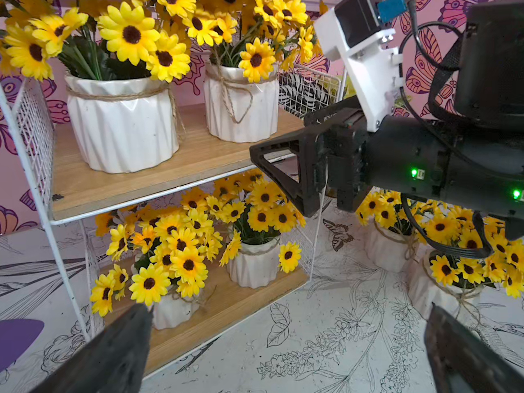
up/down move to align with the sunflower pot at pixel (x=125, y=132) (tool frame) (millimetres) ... 2 up
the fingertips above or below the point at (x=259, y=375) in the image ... above
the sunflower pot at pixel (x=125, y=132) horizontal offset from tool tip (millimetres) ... 142 left
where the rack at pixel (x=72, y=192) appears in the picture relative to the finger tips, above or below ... above
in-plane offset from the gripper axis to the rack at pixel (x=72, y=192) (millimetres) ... 181 left and 37 down
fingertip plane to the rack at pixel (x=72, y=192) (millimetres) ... 134
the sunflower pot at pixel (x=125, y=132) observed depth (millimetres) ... 241
